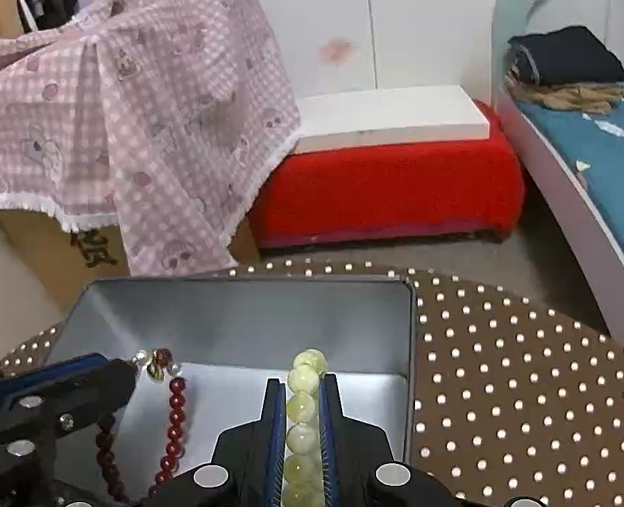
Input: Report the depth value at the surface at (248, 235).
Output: Looks like 112.8 cm.
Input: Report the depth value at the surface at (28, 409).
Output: Looks like 9.4 cm.
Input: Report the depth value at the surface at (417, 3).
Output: Looks like 110.9 cm.
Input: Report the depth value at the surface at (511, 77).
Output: Looks like 108.8 cm.
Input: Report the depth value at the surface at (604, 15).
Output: Looks like 100.3 cm.
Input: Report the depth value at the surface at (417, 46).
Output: Looks like 120.3 cm.
